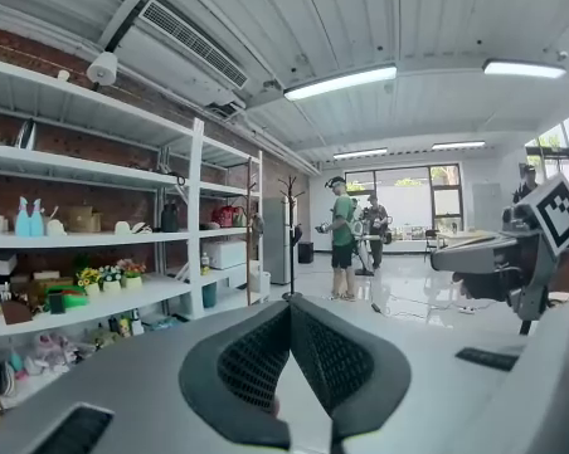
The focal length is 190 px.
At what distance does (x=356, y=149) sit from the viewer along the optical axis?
4489 mm

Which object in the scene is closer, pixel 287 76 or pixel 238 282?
pixel 287 76

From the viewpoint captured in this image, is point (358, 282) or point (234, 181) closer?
point (234, 181)

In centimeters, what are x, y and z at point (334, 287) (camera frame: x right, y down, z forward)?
(73.0, 90.2, 272.2)

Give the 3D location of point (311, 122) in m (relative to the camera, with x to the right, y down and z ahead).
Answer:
(0.483, -1.860, 3.069)

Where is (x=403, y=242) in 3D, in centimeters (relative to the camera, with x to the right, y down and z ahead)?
(349.0, 49.2, 507.0)

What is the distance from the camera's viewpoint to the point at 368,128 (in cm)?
340.3

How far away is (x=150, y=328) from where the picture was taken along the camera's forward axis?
137.8 centimetres

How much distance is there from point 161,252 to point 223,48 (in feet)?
7.31

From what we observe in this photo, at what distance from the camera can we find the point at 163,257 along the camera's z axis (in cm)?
176.5

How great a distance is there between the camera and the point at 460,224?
177.02 inches

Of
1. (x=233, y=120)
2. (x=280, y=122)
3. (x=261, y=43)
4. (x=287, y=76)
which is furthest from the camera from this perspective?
(x=280, y=122)

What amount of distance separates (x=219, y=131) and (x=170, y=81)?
42.10 inches

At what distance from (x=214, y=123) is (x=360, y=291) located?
3338mm

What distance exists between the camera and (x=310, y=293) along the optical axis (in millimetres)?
2829

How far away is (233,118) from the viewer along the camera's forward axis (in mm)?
2381

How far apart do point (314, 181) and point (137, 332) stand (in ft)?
18.29

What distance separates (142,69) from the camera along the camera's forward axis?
121.6 centimetres

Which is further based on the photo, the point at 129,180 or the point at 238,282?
the point at 238,282

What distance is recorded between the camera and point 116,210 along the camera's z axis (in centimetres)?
139.4

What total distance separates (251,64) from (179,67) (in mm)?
841

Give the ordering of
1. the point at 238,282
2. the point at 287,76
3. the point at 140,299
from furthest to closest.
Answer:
the point at 238,282 → the point at 287,76 → the point at 140,299

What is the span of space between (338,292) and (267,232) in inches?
57.97
